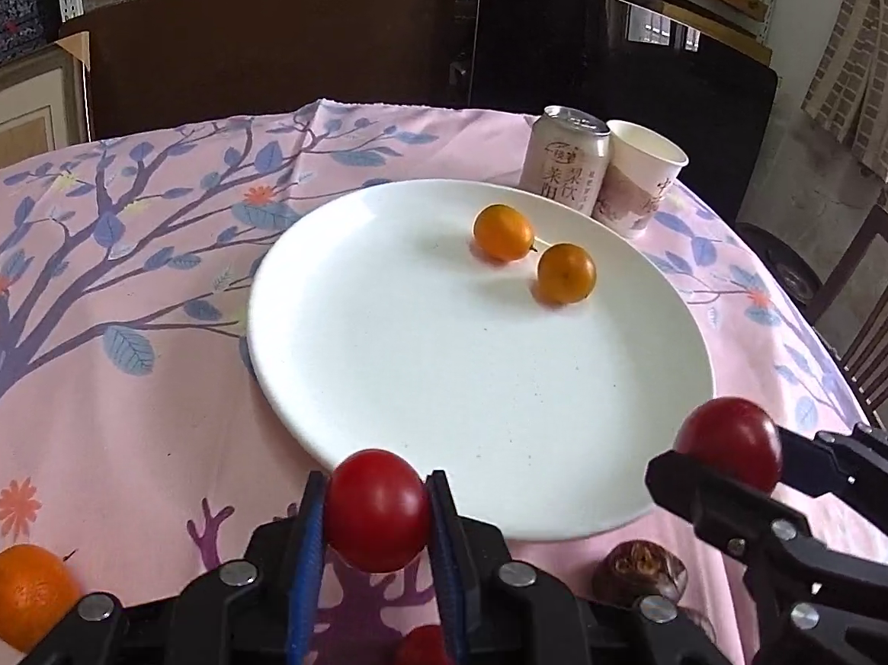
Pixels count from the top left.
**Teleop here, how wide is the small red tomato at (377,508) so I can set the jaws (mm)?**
Probably around 25 mm.

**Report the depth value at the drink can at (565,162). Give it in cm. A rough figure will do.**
About 29 cm.

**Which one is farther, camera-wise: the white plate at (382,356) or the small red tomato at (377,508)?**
The white plate is the more distant one.

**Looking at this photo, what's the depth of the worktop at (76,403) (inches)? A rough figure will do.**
Somewhere near 8 in.

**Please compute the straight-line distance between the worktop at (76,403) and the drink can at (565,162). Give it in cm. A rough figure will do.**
It's about 35 cm.

